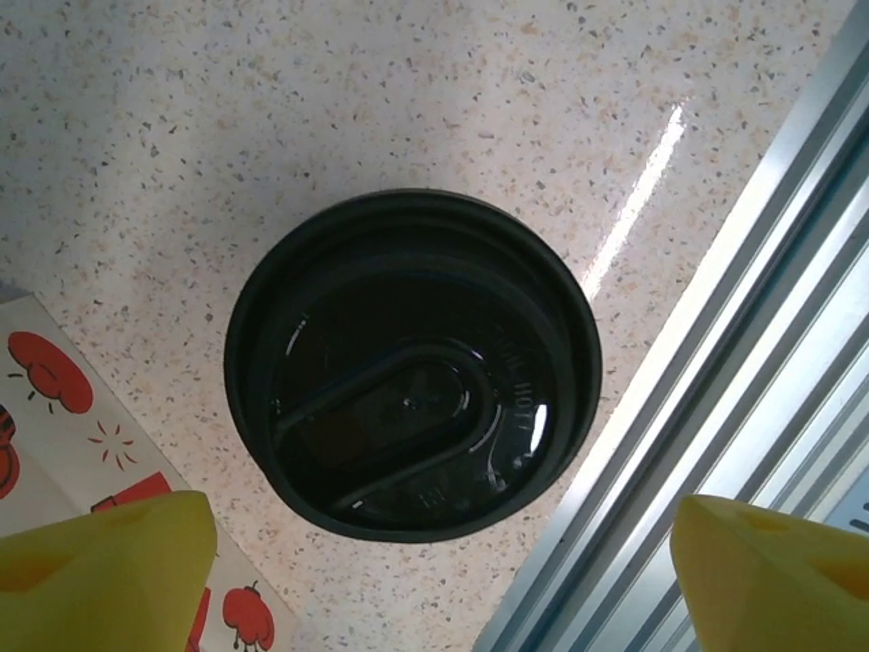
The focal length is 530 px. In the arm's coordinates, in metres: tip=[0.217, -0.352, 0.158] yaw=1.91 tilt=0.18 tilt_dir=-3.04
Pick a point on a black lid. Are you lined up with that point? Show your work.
Black lid: at (414, 349)
Spot straight below the gripper: (435, 415)
Error right in the image ≈ -0.005 m
Error up in the image ≈ 0.019 m
Image right, in the arm's axes = (cos(yaw), sin(yaw)) = (cos(1.91), sin(1.91)) = (-0.333, 0.943)
Image up, in the arm's axes = (-sin(yaw), cos(yaw)) = (-0.943, -0.333)
Move = error right · image right + error up · image up = -0.005 · (-0.333, 0.943) + 0.019 · (-0.943, -0.333) = (-0.016, -0.011) m
New position = tip + move = (0.217, -0.352) + (-0.016, -0.011) = (0.201, -0.363) m
Length of the move = √((-0.016)² + (-0.011)²) = 0.019 m
Lined up (within 0.02 m)? 0.019 < 0.02, so yes
